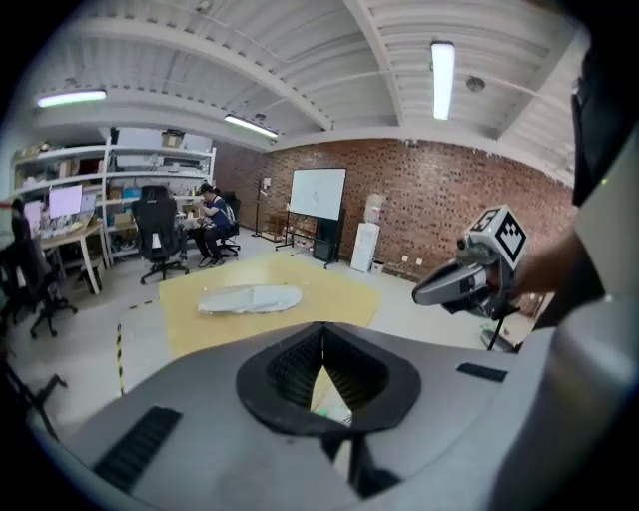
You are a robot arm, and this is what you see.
**please estimate depth for the whiteboard at <317, 194>**
About 2.67 m.

**Find the distance between the bag at <249, 297> and the camera.**
About 0.41 m.

**between the surface at <242, 265> and the surface at <441, 255> which is further from camera**
The surface at <441, 255>.

**Depth estimate for the surface at <283, 193>, please.**
About 3.67 m.

**is the surface at <340, 266> further away than 5.2 m from cam**
No.

**i need the depth for the surface at <310, 172>**
About 2.68 m.

